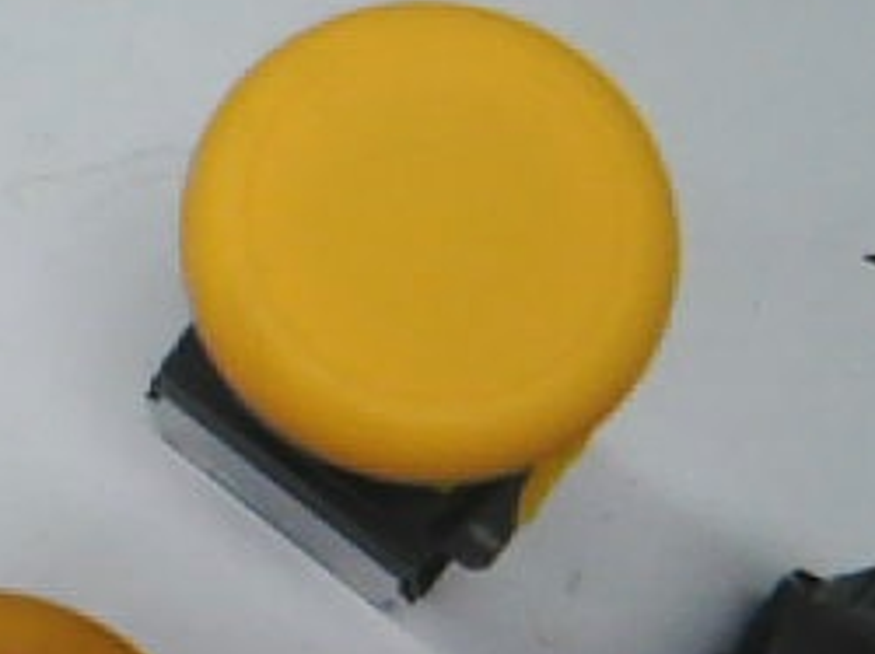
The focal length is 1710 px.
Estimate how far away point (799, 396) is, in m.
0.20
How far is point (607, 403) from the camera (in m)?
0.13
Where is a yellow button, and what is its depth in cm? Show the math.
Pixel: (425, 204)
Endpoints: (183, 244), (677, 244)
Span in pixels = 677 - 183 = 494 px
Physical span: about 3.7 cm
Depth = focal length * physical span / span in pixels = 1710 * 3.7 / 494 = 12.8 cm
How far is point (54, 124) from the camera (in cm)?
21.3
